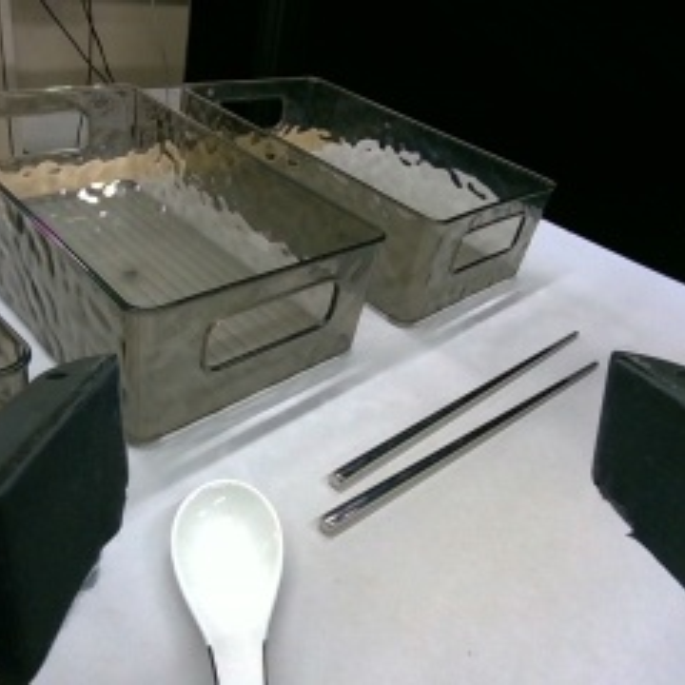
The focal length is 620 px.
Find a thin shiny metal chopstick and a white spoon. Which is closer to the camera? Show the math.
Thin shiny metal chopstick: at (369, 500), depth: about 27.9 cm
White spoon: at (226, 540), depth: about 24.5 cm
Comparison: 24.5 < 27.9
Closer: white spoon
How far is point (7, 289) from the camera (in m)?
0.333
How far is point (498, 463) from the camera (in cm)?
31.4
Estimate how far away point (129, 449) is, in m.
0.278
